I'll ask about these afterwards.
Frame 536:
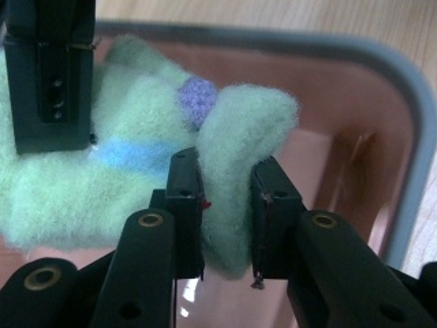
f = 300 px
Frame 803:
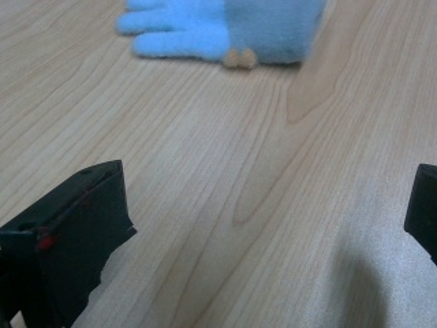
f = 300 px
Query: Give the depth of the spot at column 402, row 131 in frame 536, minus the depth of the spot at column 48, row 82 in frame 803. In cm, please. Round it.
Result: -6cm
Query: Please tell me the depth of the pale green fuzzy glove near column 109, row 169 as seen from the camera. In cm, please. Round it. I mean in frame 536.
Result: 9cm
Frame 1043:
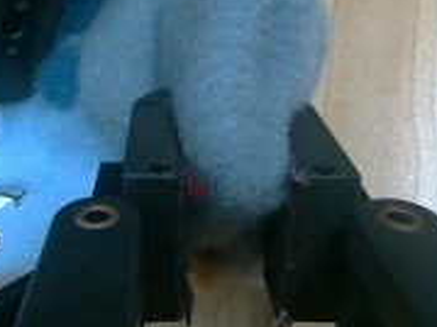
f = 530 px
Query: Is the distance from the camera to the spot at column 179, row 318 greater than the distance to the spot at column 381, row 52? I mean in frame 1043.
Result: no
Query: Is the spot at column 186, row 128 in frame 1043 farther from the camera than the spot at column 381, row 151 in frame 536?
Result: no
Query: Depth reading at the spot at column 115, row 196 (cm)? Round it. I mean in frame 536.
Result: 9cm
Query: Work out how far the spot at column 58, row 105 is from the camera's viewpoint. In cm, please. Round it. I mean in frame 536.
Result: 8cm
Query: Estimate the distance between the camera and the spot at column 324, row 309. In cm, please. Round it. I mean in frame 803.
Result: 10cm
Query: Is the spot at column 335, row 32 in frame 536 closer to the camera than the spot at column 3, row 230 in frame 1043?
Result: no
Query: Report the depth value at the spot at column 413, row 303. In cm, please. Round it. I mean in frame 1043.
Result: 6cm
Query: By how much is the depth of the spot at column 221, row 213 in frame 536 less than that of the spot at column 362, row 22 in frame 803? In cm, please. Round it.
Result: 10cm
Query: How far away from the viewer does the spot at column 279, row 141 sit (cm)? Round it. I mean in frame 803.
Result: 14cm
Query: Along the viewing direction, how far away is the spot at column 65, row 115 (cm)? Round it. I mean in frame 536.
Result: 8cm
